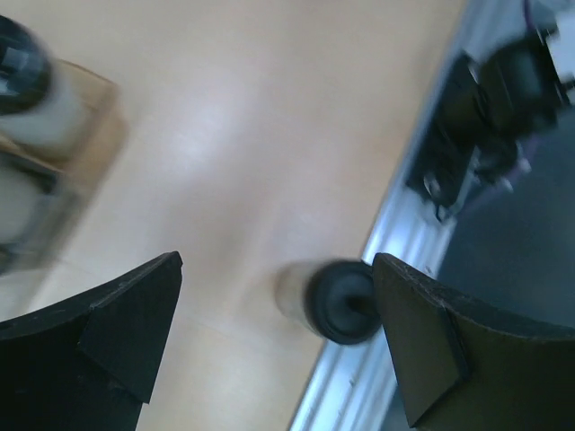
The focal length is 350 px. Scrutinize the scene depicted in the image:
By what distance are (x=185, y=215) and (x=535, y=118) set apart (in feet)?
1.05

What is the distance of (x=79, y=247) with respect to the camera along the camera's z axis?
0.994 ft

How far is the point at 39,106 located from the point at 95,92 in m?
0.05

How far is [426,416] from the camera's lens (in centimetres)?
9.5

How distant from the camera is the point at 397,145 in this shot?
0.41 meters

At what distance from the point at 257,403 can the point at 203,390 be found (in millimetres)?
53

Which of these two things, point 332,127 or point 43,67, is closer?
point 43,67

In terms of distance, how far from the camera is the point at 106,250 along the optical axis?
30.9 centimetres

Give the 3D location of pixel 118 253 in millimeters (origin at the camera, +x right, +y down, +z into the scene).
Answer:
(-153, 29, 311)

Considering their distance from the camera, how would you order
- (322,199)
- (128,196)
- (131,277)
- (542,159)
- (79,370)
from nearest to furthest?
(79,370)
(131,277)
(128,196)
(322,199)
(542,159)

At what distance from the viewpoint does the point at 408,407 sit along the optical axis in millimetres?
109

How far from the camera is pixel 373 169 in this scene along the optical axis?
1.289 feet

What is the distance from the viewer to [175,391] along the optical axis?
31.0cm

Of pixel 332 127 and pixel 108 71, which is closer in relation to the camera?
pixel 108 71

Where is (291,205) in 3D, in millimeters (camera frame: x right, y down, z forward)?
(1, -16, 361)

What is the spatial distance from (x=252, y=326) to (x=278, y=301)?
1.35 inches

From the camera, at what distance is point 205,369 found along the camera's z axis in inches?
12.58

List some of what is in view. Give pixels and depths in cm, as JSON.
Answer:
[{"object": "lone black-capped jar", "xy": [340, 301], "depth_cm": 24.8}]
